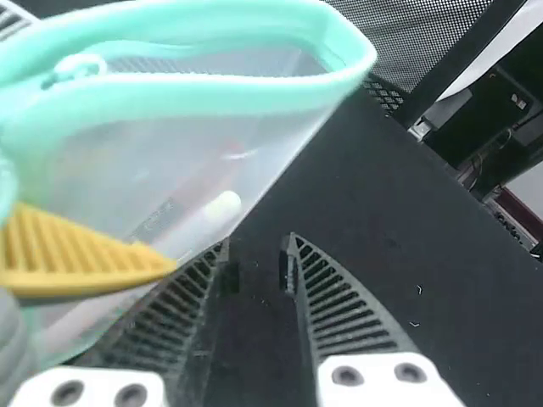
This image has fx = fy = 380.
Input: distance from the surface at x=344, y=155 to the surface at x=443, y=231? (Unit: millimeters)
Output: around 122 mm
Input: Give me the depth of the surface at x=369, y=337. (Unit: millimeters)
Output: around 88 mm
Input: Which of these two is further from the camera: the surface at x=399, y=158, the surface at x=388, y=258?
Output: the surface at x=399, y=158
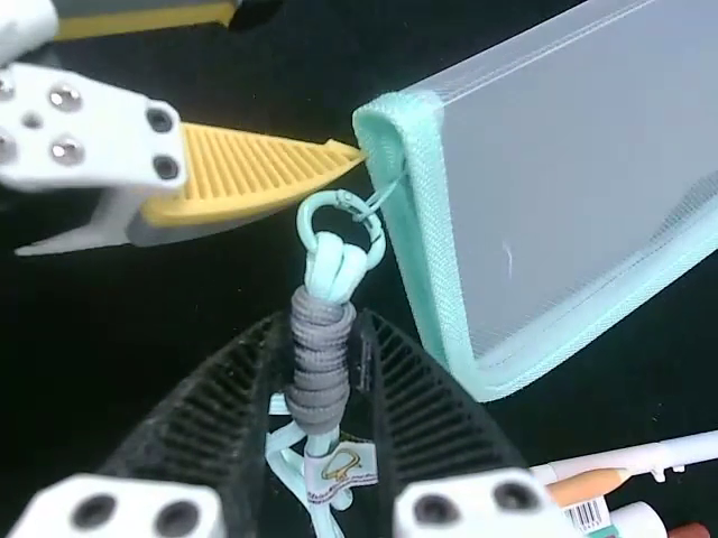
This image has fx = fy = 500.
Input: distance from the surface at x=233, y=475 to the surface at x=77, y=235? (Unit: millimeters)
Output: around 70 mm
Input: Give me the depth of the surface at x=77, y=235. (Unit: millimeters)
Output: around 117 mm
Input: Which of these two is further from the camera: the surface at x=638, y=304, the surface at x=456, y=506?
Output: the surface at x=638, y=304
